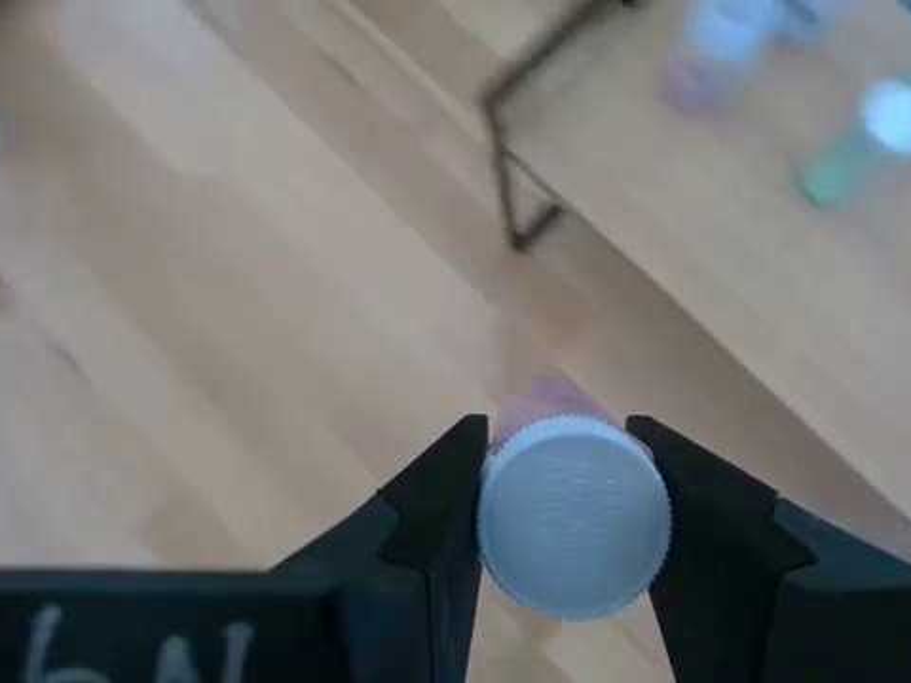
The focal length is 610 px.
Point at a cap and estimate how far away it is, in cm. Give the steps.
Pixel: (574, 499)
Edges: (574, 416), (574, 619)
Size in the image = 619 − 416 = 203 px
Real size ≈ 2.6 cm
Distance from the camera = focal length × real size ÷ size in the image = 610 × 2.6 ÷ 203 = 7.8 cm
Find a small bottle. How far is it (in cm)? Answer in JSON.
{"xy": [900, 131], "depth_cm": 23.1}
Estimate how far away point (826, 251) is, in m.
0.287
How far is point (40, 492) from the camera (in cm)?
42.1
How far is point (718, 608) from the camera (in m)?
0.071
